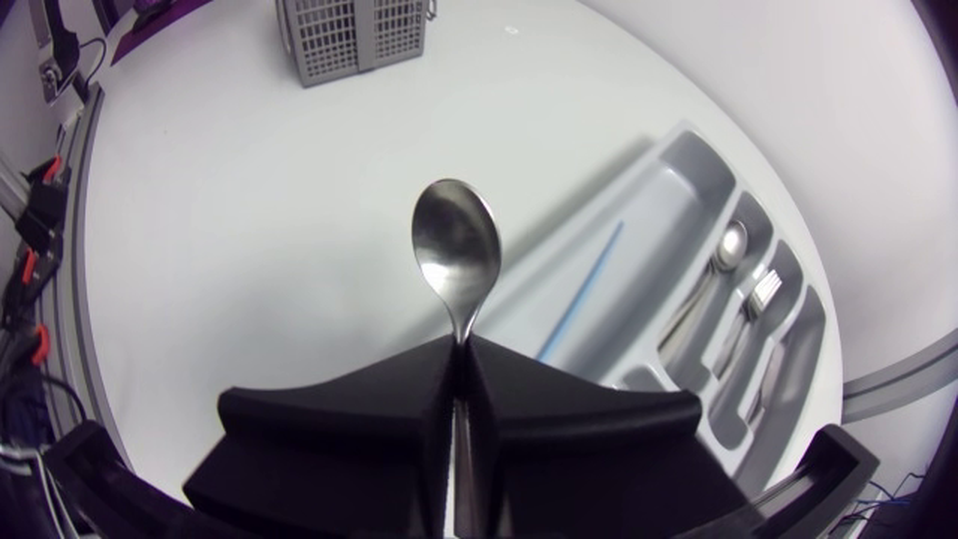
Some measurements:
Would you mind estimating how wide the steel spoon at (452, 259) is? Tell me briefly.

Somewhere near 2.5cm.

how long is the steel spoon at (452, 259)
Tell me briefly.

Best guess, 3.8cm.

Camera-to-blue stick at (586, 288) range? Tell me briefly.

Approximately 24.1cm.

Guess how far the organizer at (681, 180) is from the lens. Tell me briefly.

Roughly 31.1cm.

